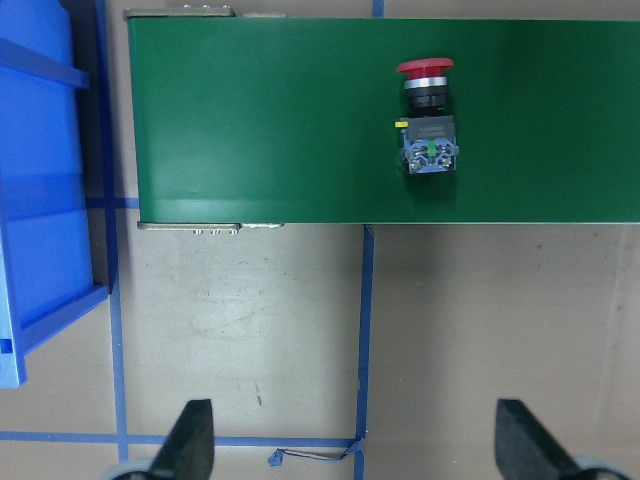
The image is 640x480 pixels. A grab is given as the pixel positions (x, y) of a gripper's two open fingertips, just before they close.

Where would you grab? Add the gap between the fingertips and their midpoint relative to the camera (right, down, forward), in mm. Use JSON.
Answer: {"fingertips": [[380, 131], [468, 123]], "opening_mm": 66, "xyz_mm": [76, -85, 345]}

